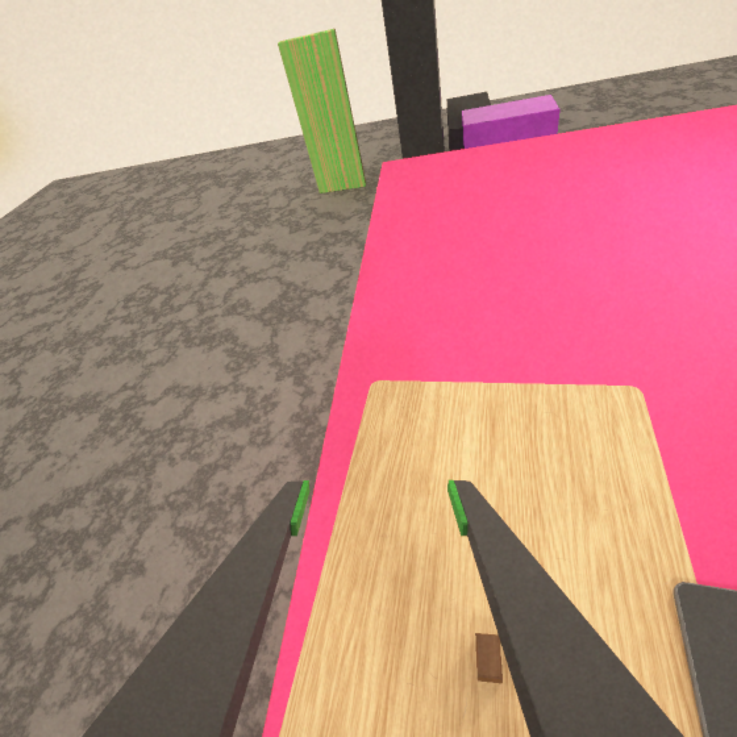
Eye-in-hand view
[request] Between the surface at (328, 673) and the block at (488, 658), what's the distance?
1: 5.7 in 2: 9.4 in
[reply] 1
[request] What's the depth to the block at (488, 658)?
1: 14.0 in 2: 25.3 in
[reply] 1
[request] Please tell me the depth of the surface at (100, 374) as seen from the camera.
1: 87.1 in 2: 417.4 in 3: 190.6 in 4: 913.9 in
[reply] 1
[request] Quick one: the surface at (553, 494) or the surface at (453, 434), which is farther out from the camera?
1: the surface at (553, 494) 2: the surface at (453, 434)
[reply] 2
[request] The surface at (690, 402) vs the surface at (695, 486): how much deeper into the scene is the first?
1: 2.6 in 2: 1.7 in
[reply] 1
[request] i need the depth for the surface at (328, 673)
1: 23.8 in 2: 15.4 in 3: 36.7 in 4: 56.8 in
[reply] 2
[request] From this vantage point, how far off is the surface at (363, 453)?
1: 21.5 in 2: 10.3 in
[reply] 1
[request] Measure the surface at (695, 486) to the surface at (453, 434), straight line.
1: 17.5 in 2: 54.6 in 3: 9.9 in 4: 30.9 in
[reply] 3
